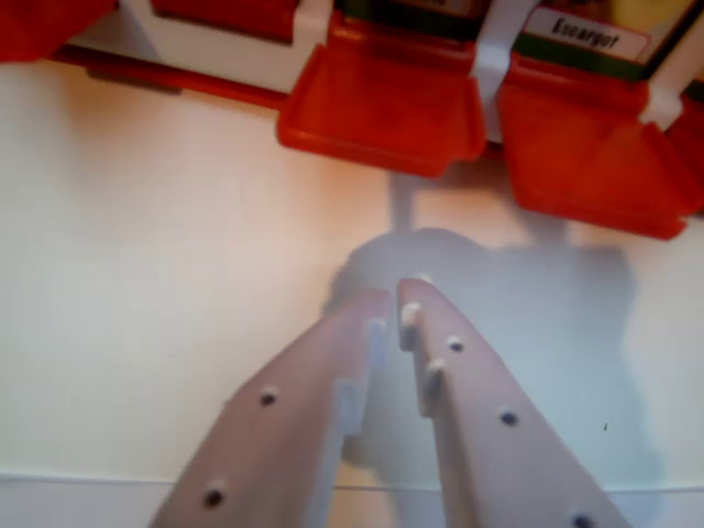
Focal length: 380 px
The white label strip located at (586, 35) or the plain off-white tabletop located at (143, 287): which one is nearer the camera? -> white label strip
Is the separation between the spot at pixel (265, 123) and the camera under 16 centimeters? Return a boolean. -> true
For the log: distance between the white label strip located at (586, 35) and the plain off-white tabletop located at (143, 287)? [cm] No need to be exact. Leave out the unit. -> 10
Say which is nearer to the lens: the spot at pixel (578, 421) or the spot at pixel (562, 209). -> spot at pixel (562, 209)
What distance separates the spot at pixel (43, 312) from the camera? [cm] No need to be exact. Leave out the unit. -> 9
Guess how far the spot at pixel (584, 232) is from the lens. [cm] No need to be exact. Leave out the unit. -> 9
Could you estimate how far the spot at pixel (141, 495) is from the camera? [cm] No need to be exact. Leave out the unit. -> 10
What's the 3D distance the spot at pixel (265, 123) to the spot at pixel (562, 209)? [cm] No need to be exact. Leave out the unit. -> 7
